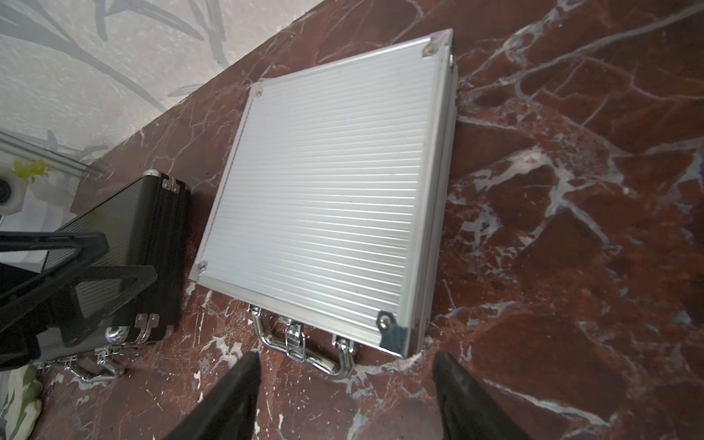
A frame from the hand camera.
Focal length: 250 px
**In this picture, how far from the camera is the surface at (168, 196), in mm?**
Maybe 344 millimetres.

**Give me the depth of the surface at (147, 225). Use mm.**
311 millimetres or so.

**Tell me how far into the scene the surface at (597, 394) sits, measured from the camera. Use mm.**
It's 138 millimetres away.

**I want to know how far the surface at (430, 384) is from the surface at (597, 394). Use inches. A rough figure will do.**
approx 4 inches

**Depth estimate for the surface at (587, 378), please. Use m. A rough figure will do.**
That's 0.14 metres.

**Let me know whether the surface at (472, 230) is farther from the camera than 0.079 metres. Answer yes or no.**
yes

